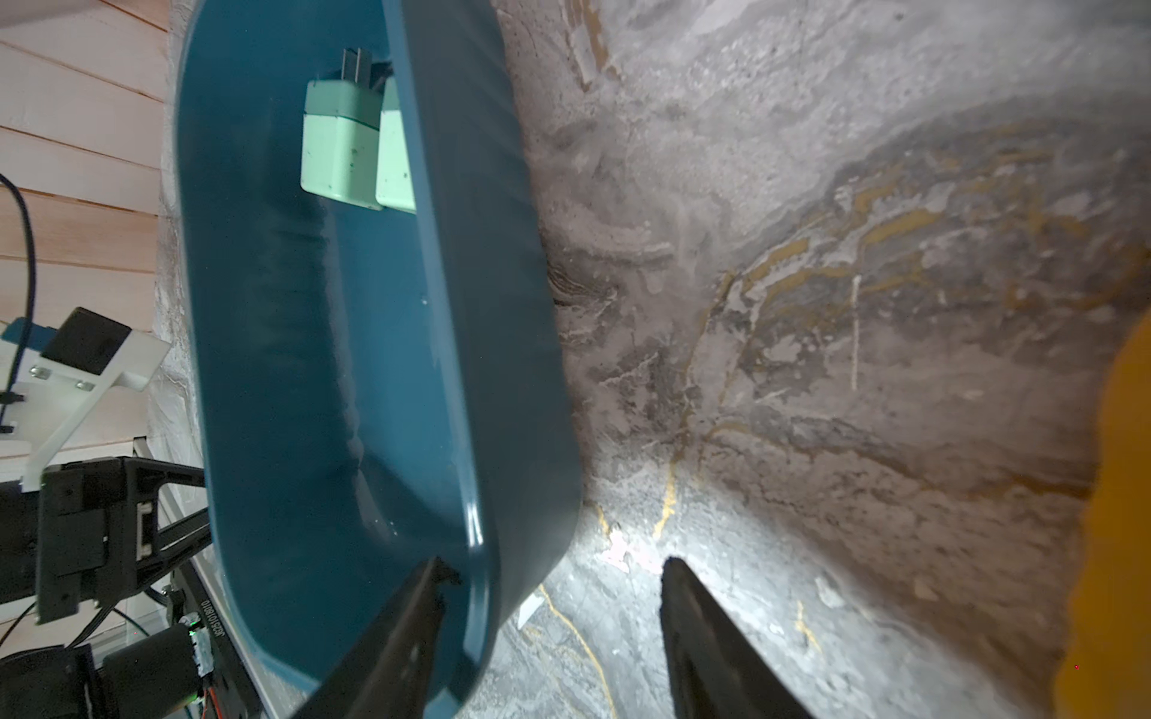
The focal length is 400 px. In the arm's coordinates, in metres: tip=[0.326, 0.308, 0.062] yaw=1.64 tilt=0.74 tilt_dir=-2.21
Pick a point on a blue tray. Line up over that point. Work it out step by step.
Blue tray: pixel (389, 443)
Going straight down, the gripper lands at: (639, 520)
Gap right in the image ≈ -0.130 m
Gap up in the image ≈ 0.008 m
Image right, in the arm's axes = (cos(yaw), sin(yaw)) = (cos(1.64), sin(1.64)) = (-0.069, 0.998)
Image up, in the arm's axes = (-sin(yaw), cos(yaw)) = (-0.998, -0.069)
Move = gap right * image right + gap up * image up = -0.130 * (-0.069, 0.998) + 0.008 * (-0.998, -0.069) = (0.001, -0.130) m
Target = tip + move = (0.326, 0.308) + (0.001, -0.130) = (0.327, 0.178) m
Length of the move = sqrt(0.001^2 + (-0.130)^2) = 0.130 m
Lined up before the move (within 0.02 m)? 0.130 >= 0.02, so no
